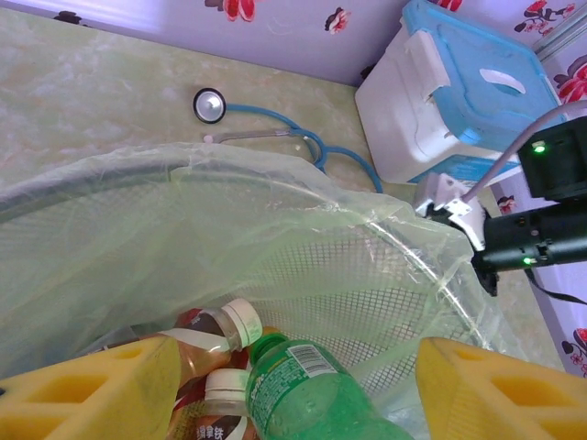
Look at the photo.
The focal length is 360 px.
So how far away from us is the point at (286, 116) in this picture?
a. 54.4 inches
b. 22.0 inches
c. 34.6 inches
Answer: b.
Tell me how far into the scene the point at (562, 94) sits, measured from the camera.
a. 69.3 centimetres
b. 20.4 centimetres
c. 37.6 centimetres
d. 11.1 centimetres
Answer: a.
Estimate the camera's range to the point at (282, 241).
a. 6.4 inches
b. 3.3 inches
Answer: a.
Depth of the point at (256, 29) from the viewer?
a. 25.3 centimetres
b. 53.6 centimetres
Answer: b.
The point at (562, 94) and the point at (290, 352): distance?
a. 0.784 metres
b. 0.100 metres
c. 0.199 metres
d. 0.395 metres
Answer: a.
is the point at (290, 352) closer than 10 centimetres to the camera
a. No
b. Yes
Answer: a.
